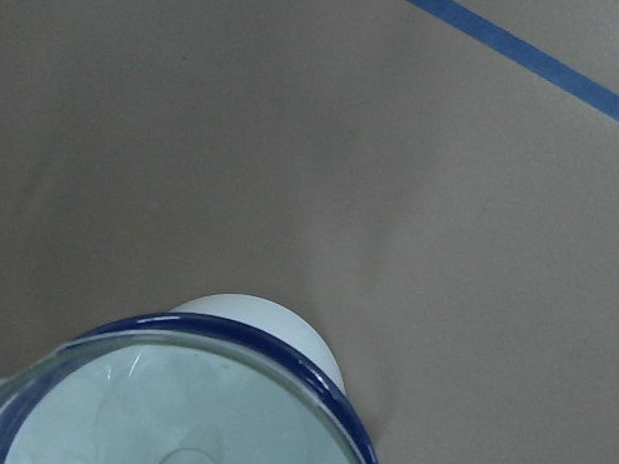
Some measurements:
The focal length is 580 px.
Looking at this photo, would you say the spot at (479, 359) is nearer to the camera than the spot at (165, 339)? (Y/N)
N
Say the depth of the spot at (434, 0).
about 24.6 centimeters
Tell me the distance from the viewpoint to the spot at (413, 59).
about 24.7 centimeters
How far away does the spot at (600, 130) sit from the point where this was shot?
about 24.6 centimeters
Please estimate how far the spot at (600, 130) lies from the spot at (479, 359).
about 11.1 centimeters
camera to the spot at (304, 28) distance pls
about 24.7 centimeters
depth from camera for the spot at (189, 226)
about 24.9 centimeters
